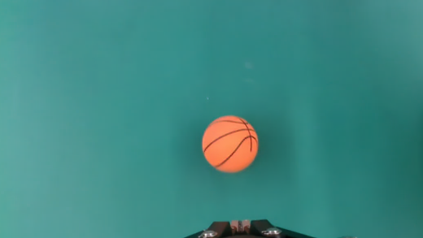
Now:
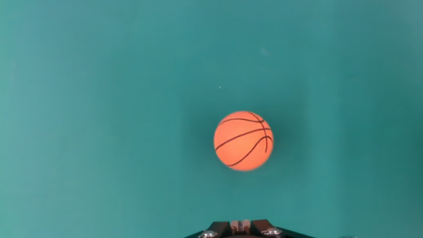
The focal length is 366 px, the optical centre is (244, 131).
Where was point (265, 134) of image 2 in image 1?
[249, 134]
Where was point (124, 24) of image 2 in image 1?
[119, 44]
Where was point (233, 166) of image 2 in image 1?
[220, 167]
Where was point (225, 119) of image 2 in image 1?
[212, 123]
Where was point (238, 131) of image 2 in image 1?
[224, 131]
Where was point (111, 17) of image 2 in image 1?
[106, 38]
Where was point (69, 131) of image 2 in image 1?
[64, 144]
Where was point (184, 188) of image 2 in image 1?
[174, 195]
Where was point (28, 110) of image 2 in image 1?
[27, 124]
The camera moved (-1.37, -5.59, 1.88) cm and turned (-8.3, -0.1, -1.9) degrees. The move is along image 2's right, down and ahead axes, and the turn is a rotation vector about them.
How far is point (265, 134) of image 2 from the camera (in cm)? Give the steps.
In image 1: (249, 134)
Lens distortion: small
With the camera's turn undone = (249, 134) rotated by (8.3, 0.1, 1.9) degrees = (250, 81)
Shift in y = 81 - 134 = -53 px
Pixels from centre = 81 - 131 = -50 px
Depth = (focal length * move down - pixels from centre * move ahead) / shift = (366 * (-5.59) - (-50) * 1.88) / (-53) = (-2045.94 - (-94)) / (-53) = -1951.94 / (-53) = 36.8 cm
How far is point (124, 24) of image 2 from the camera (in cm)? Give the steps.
In image 1: (119, 44)
Lens distortion: small
With the camera's turn undone = (119, 44) rotated by (8.3, 0.1, 1.9) degrees = (118, -19)
Shift in y = -19 - 24 = -43 px
Pixels from centre = -19 - 131 = -150 px
Depth = (focal length * move down - pixels from centre * move ahead) / shift = (366 * (-5.59) - (-150) * 1.88) / (-43) = (-2045.94 - (-282)) / (-43) = -1763.94 / (-43) = 41.0 cm
